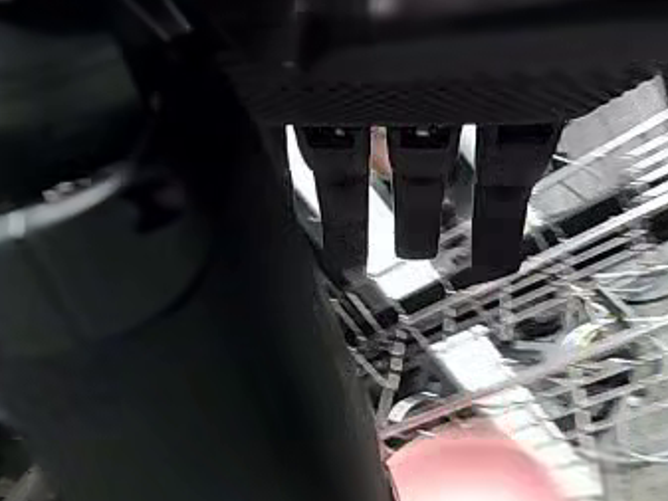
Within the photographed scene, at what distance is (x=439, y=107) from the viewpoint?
78 millimetres

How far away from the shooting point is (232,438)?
0.195 feet

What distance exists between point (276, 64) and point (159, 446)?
39 millimetres

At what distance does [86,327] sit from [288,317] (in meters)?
0.019

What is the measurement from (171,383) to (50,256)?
0.015m

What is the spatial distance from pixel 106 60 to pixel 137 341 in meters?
0.023

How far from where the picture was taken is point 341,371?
0.228ft

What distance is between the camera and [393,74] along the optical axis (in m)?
0.063

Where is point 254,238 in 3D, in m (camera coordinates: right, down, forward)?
(-0.007, -0.001, 0.057)

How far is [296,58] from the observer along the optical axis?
60mm

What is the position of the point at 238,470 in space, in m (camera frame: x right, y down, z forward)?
(-0.010, 0.023, 0.061)

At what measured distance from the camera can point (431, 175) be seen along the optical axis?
13.8cm

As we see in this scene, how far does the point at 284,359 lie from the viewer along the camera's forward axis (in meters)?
0.061

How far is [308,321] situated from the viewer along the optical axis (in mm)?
64

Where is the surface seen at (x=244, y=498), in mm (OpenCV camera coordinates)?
(-9, 26, 63)

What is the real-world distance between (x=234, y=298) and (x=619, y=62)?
0.044 metres

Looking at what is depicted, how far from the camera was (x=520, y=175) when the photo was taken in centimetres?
12.5

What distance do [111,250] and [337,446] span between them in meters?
0.034
